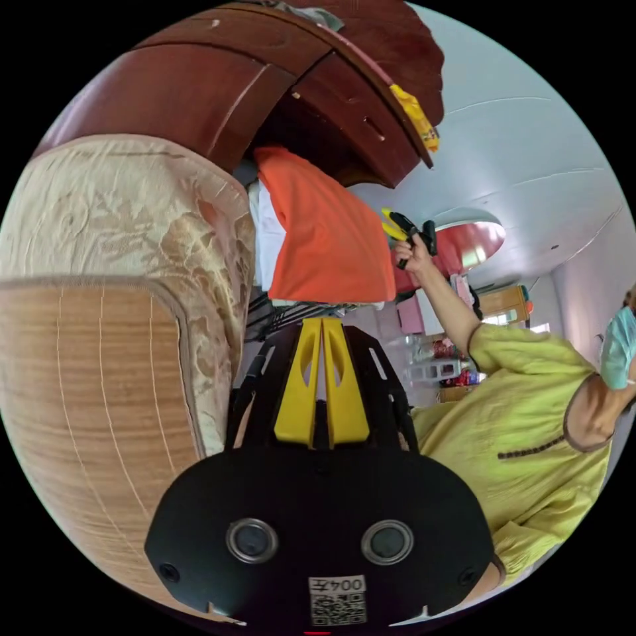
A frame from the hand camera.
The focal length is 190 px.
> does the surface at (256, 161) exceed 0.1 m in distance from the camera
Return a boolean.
true
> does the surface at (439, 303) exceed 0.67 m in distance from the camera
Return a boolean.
false
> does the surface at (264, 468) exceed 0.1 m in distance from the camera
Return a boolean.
false
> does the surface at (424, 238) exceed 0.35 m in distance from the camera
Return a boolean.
true
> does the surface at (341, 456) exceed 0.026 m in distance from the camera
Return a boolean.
true
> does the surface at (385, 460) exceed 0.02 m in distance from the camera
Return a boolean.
true
